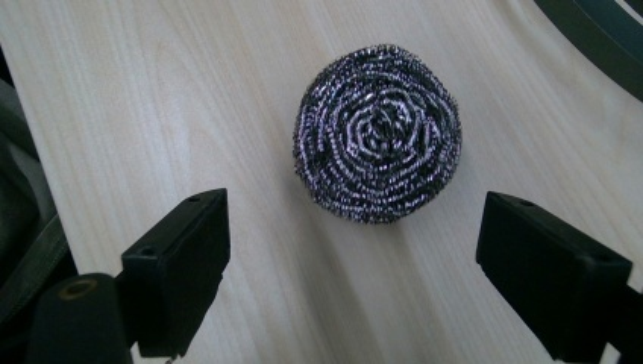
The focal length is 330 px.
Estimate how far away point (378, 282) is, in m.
0.138
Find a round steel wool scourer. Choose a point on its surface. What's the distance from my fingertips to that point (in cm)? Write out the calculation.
Where the fingertips would meet: at (346, 207), depth ≈ 11.2 cm
Round steel wool scourer: at (378, 135), depth ≈ 10.7 cm
Ahead = object depth - fingertip depth = 10.7 - 11.2 = -0.5 cm
Right of the fingertips ≈ 1.0 cm
Down from the fingertips ≈ -2.4 cm
Straight-line distance = √(ahead² + right² + down²) = √((-0.5)² + 1.0² + (-2.4)²) = 2.6 cm
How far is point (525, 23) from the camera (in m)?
0.149
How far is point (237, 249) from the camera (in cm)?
14.0
